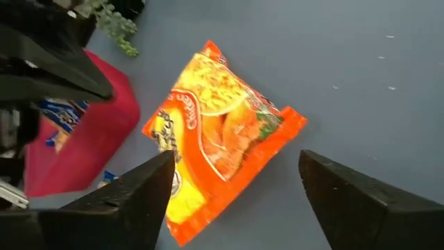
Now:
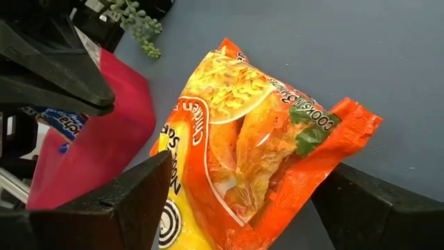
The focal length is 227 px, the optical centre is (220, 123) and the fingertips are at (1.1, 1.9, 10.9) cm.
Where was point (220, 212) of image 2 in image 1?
[210, 173]
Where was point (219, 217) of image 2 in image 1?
[209, 176]
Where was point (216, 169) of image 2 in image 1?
[208, 146]
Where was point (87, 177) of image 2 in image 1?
[81, 164]
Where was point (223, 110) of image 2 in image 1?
[210, 105]
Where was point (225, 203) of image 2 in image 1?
[214, 167]
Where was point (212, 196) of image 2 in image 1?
[205, 163]
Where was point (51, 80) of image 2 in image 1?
[73, 82]
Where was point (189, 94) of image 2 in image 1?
[180, 88]
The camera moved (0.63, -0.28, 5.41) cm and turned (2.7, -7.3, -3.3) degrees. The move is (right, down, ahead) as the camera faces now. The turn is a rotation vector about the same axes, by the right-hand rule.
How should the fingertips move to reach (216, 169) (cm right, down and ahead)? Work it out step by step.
Match in image 1: (208, 146)
Lens distortion: too large to triangulate
Estimated depth ~ 10.4 cm
Right of the camera = (x - centre x) * depth / focal length = (216 - 220) * 10.4 / 227 = -0.2 cm
Down from the camera = (y - centre y) * depth / focal length = (169 - 123) * 10.4 / 227 = 2.1 cm
From the fingertips = (right, down, depth) - fingertips = (-0.2, 2.1, 10.4) - (1.1, 1.9, 10.9) = (-1.3, 0.2, -0.5) cm
Between the fingers? yes
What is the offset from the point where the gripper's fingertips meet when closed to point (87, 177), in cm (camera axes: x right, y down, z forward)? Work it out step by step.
Match in image 1: (81, 164)
Lens distortion: small
Corrected for the turn = (81, 164) rotated by (-2.7, 7.3, 3.3) degrees = (115, 165)
Disparity in x = 115 - 87 = 28 px
Pixels from centre = 115 - 220 = -105 px
Depth = (focal length * move right - pixels from centre * move ahead) / disparity = (227 * 0.63 - (-105) * 5.41) / 28 = (143.01 - (-568.05)) / 28 = 711.06 / 28 = 25.4 cm
Right of the camera = (x - centre x) * depth / focal length = (87 - 220) * 25.4 / 227 = -14.9 cm
Down from the camera = (y - centre y) * depth / focal length = (177 - 123) * 25.4 / 227 = 6.0 cm
From the fingertips = (right, down, depth) - fingertips = (-14.9, 6.0, 25.4) - (1.1, 1.9, 10.9) = (-16.0, 4.1, 14.5) cm
Between the fingers? no
